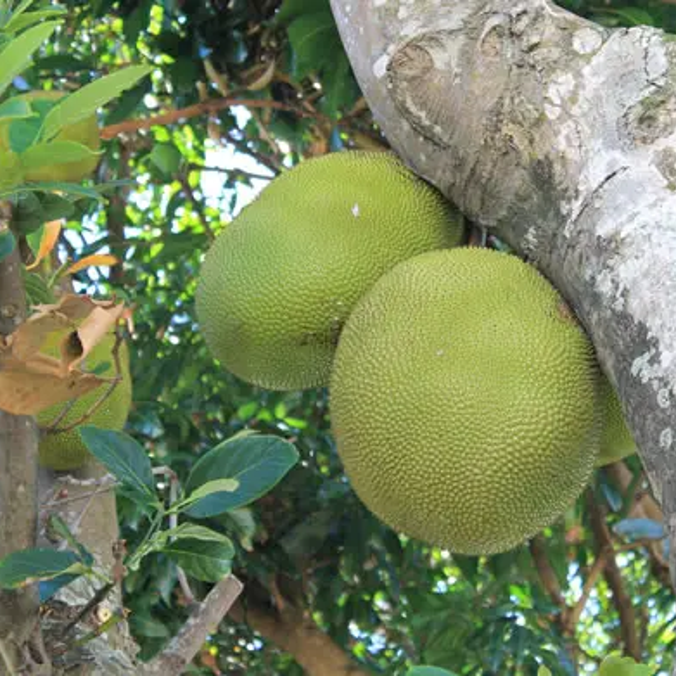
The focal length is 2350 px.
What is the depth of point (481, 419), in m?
2.242
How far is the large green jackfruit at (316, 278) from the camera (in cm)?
243.0
